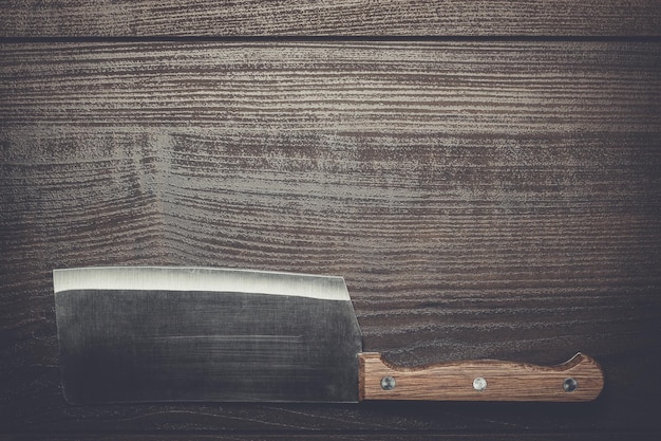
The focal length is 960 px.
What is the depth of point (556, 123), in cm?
52.6
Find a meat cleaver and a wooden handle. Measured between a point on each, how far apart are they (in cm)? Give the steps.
Meat cleaver: pixel (256, 343), depth: about 51.2 cm
Wooden handle: pixel (480, 380), depth: about 50.9 cm
Offset in the image plane: about 12.1 cm
Depth offset = 51.2 - 50.9 = 0.3 cm
Distance = sqrt(offset in the image plane^2 + depth offset^2) = sqrt(12.1^2 + 0.3^2) = 12.1 cm
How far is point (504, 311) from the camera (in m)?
0.53
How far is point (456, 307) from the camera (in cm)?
52.9
